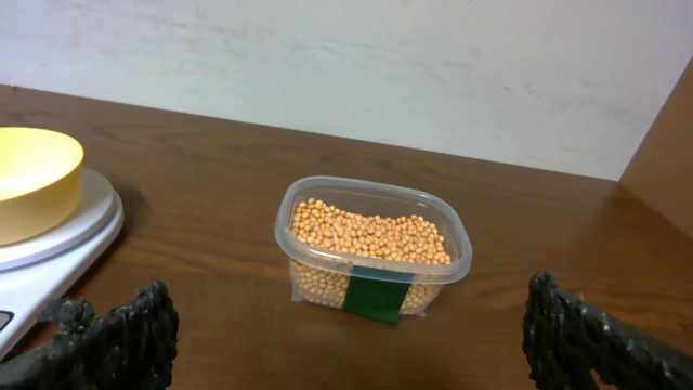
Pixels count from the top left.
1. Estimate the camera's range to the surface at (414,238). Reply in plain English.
31.0 centimeters.
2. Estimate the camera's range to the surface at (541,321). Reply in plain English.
8.2 centimeters.
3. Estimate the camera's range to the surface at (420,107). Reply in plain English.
60.0 centimeters.
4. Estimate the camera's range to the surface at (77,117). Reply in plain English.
53.5 centimeters.
